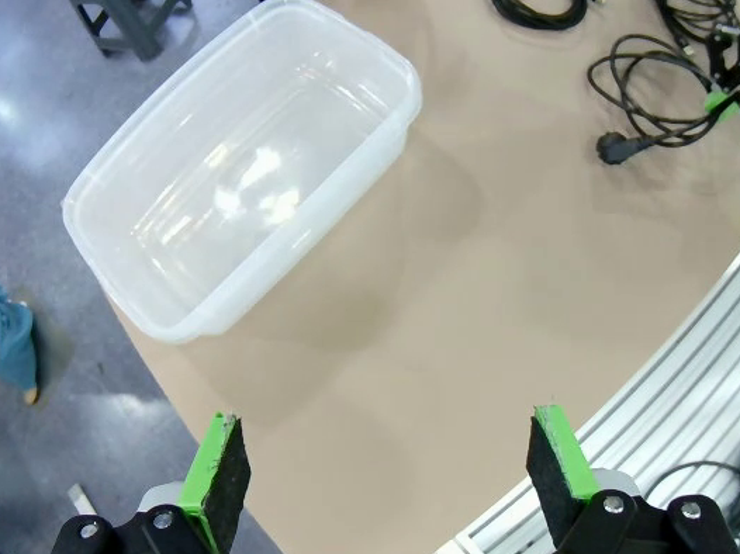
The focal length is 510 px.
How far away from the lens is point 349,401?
0.480 meters

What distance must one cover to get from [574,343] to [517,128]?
0.240m

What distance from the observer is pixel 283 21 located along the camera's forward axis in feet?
1.586

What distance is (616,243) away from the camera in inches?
19.13

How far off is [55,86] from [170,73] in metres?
0.614

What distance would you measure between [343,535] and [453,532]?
106mm

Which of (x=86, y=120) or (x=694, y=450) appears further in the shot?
(x=86, y=120)

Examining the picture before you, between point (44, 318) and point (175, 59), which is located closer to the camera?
point (44, 318)

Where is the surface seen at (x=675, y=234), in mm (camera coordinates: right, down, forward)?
(329, -48, 480)

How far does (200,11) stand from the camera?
5.830 ft

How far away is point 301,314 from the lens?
0.506 m

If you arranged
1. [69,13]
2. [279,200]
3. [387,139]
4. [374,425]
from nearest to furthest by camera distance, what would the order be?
[387,139] → [374,425] → [279,200] → [69,13]

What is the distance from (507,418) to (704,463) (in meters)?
0.344

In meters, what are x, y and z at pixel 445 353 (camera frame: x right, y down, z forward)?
(0.072, 0.073, 0.481)

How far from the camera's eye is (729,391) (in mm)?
565

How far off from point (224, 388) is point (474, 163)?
1.147 feet

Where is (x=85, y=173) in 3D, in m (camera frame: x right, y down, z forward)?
(-0.286, -0.105, 0.450)

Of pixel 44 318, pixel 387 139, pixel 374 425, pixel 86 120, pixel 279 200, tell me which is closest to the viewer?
pixel 387 139

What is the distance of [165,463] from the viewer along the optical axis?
4.575 ft

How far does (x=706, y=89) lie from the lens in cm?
50.4

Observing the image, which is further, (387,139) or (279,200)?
(279,200)

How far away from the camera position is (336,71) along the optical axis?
1.723 feet

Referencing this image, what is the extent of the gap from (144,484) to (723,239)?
5.201ft
